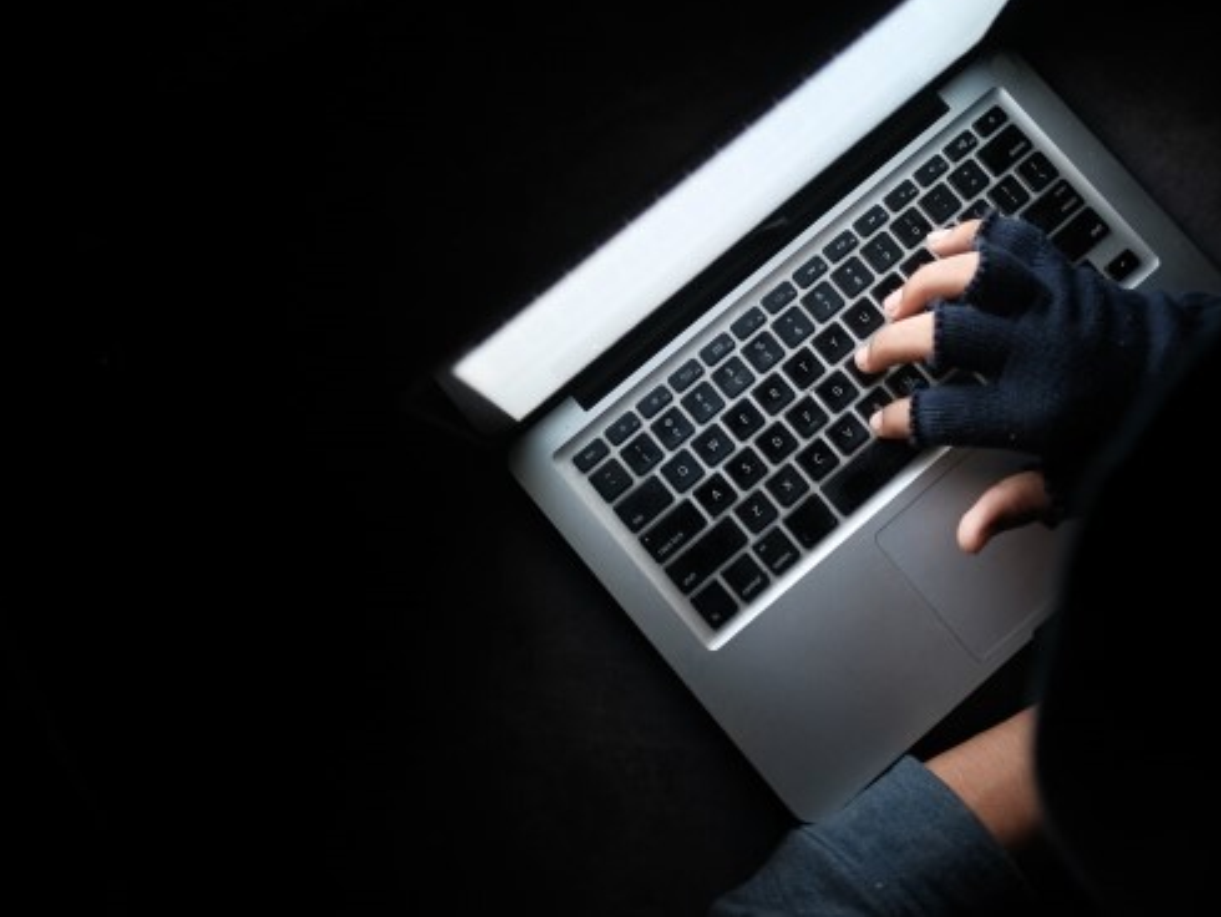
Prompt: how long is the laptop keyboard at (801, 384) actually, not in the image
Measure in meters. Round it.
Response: 0.26 m

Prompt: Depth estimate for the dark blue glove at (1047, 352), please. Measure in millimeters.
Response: 516 mm

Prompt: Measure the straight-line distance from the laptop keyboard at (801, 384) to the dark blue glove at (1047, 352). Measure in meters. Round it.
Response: 0.11 m

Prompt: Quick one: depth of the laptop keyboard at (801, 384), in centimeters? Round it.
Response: 55 cm

